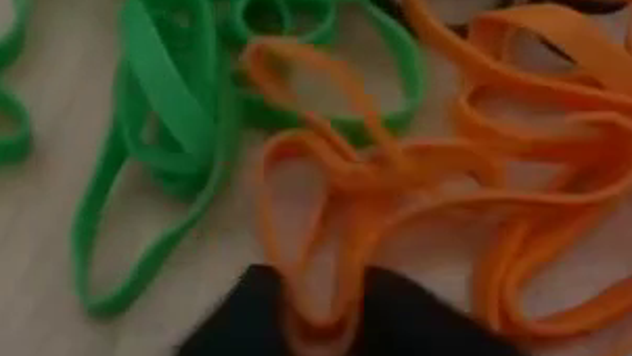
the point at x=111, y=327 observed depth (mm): 95
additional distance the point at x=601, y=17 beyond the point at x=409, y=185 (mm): 21
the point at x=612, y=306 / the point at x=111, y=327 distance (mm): 69
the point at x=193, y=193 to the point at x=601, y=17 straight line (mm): 78
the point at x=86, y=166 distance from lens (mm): 106
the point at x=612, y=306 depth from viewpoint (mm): 95
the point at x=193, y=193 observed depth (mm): 103
